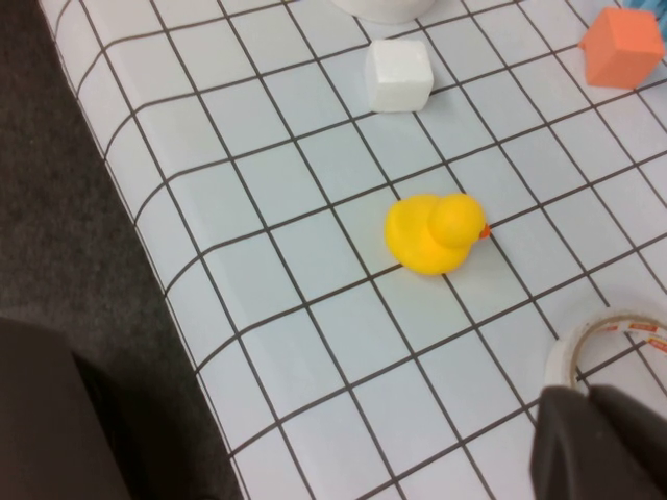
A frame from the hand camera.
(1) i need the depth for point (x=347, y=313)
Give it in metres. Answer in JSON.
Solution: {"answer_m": 0.352}
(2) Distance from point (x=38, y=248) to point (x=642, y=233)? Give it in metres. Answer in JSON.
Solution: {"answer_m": 0.945}
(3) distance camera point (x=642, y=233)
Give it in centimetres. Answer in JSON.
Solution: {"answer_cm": 39.9}
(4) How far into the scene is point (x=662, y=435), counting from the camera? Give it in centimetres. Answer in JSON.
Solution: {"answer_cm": 9.1}
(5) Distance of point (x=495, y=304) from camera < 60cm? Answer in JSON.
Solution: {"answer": true}
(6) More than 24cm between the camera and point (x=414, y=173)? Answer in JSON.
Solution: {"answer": true}
